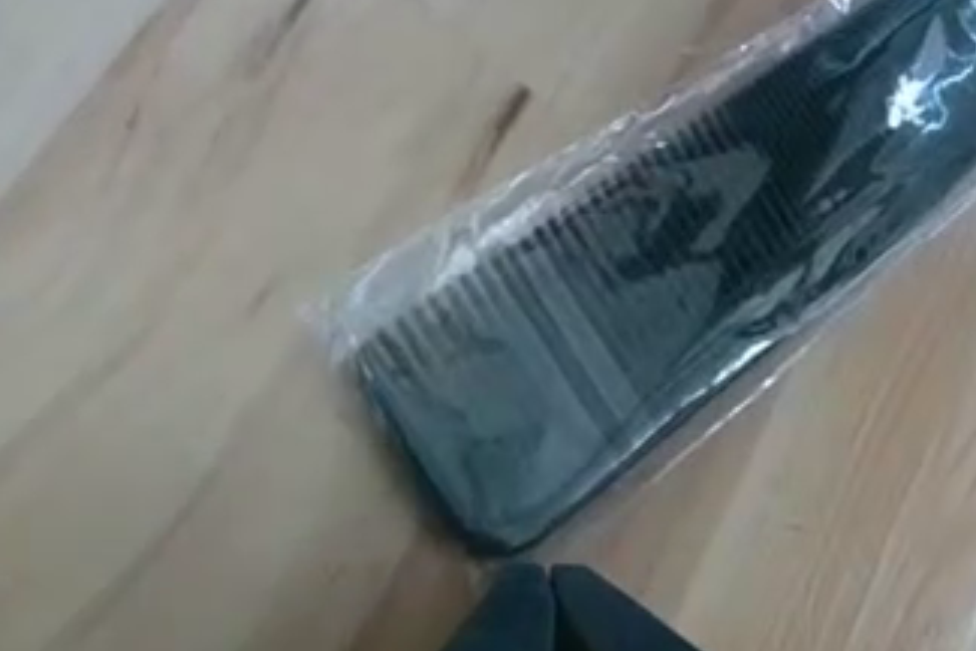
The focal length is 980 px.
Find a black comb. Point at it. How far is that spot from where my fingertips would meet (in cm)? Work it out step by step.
Where the fingertips would meet: pixel (561, 610), depth ≈ 11.0 cm
Black comb: pixel (546, 366), depth ≈ 11.2 cm
Ahead = object depth − fingertip depth = 11.2 − 11.0 = 0.2 cm
Right of the fingertips ≈ -0.1 cm
Down from the fingertips ≈ -2.8 cm
Total distance = √(ahead² + right² + down²) = √(0.2² + (-0.1)² + (-2.8)²) = 2.8 cm
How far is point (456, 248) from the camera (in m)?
0.112
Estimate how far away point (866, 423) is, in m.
0.133
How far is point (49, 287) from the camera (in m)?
0.095
